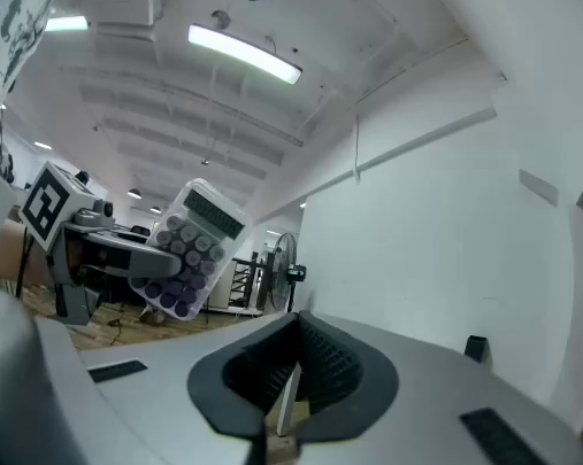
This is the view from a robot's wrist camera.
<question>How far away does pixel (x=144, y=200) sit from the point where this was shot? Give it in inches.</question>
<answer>approximately 192.5 inches</answer>
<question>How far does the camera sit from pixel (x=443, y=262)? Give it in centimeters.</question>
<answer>approximately 81.0 centimeters</answer>
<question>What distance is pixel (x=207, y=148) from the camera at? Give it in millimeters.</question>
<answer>approximately 3613 millimeters</answer>
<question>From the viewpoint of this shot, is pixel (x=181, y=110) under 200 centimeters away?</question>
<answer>no</answer>
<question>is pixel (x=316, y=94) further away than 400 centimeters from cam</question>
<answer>no</answer>
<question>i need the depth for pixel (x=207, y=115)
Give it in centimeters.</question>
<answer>approximately 272.5 centimeters</answer>
